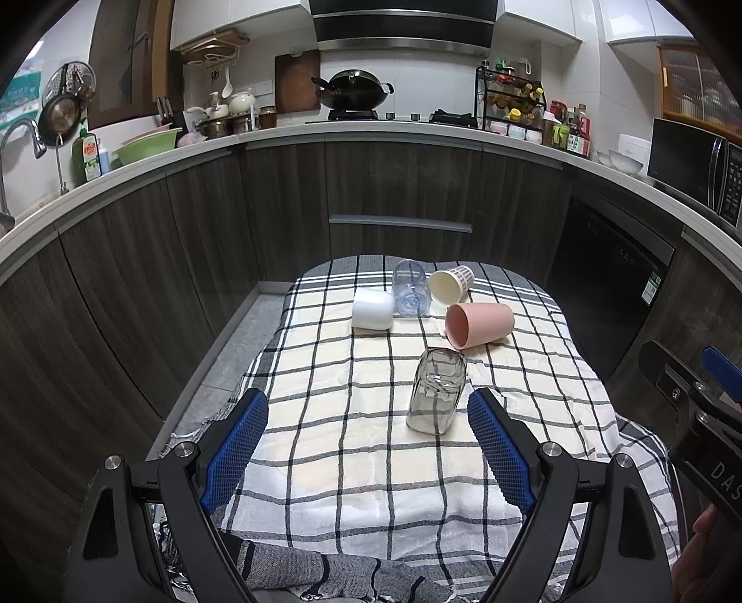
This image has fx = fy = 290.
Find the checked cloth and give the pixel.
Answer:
352,445
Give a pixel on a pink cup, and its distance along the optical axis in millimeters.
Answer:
480,324, 410 mm
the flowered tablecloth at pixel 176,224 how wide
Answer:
Not in frame.
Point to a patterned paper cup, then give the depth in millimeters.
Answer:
451,284, 505 mm
